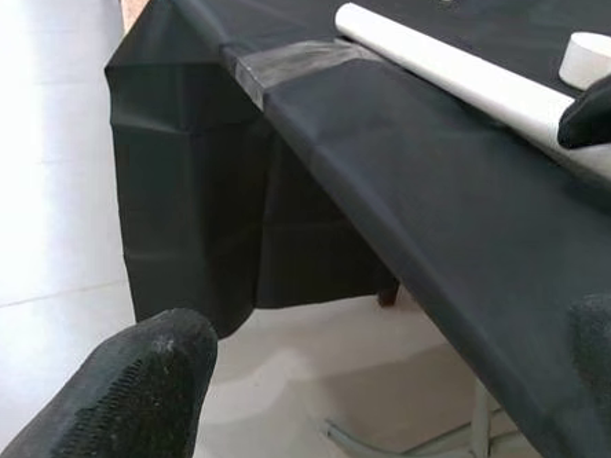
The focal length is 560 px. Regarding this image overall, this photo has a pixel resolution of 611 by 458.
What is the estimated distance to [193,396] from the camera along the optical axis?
0.090 metres

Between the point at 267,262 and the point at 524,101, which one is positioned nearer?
the point at 524,101

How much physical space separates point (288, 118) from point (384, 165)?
7.7 centimetres

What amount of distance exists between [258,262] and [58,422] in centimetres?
74.4

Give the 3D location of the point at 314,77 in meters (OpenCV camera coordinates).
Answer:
(0.007, -0.110, 0.414)

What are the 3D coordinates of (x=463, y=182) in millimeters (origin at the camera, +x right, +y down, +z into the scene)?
(91, -27, 319)

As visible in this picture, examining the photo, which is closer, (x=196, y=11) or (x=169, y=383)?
(x=169, y=383)

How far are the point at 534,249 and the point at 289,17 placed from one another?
0.349m

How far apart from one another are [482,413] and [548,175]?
0.261m

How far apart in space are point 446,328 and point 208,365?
0.525ft

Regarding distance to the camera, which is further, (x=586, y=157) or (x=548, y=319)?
(x=586, y=157)

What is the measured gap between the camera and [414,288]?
25.7cm

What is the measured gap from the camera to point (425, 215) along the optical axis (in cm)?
28.8

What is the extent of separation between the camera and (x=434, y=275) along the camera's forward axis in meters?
0.250

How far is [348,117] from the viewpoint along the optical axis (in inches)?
14.52

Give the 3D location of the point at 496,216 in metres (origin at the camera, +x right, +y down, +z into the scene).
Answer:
(0.102, -0.007, 0.293)

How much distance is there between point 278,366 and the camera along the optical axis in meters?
1.018

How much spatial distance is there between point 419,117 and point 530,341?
201mm

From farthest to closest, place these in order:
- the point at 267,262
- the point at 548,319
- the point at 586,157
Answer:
the point at 267,262 → the point at 586,157 → the point at 548,319

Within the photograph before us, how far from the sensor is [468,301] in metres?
0.238

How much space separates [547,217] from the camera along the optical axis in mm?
297

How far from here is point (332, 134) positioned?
0.348m

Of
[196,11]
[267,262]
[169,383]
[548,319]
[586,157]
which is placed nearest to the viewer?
[169,383]
